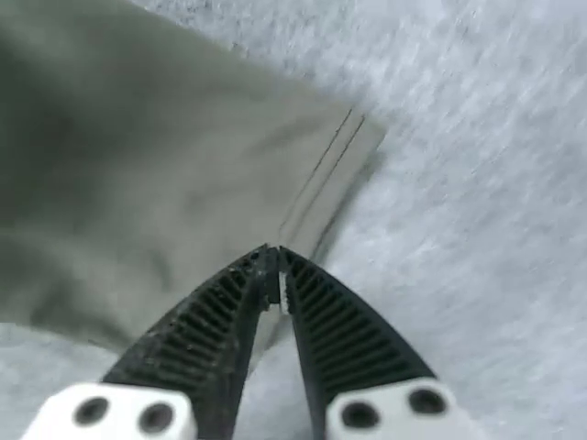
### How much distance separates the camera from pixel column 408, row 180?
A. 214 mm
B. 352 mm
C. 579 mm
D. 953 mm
A

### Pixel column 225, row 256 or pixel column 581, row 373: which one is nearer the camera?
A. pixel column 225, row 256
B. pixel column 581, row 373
A

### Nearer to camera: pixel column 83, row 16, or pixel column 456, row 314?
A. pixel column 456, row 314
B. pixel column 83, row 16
B

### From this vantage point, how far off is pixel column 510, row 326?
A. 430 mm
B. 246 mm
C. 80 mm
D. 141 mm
B

